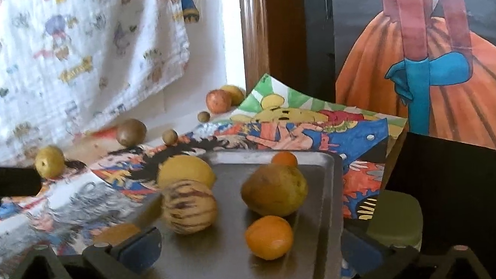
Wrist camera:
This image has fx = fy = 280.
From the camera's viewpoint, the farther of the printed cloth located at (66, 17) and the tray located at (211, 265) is the printed cloth.
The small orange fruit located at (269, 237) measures 3.7 centimeters across.
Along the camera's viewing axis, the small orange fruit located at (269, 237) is 20.6 centimeters out.
